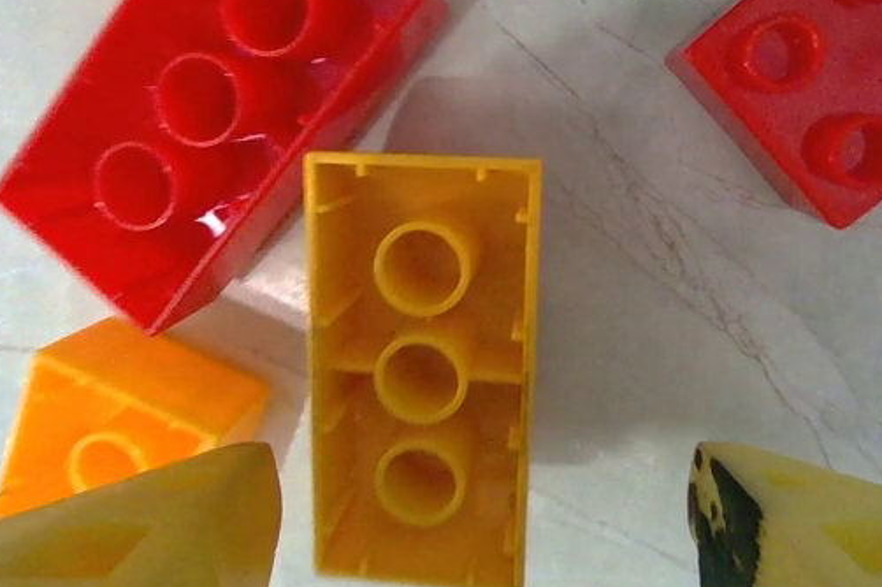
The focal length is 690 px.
<question>Which way does the long red lego at (208, 94) have to go in the picture to reach the upside-down yellow lego at (424, 366)? Up or down?
[1] up
[2] down</question>
<answer>[2]</answer>
<question>To bring the long red lego at (208, 94) to the upside-down yellow lego at (424, 366), should the robot move it toward the left or the right side of the image?
[1] left
[2] right</question>
<answer>[2]</answer>
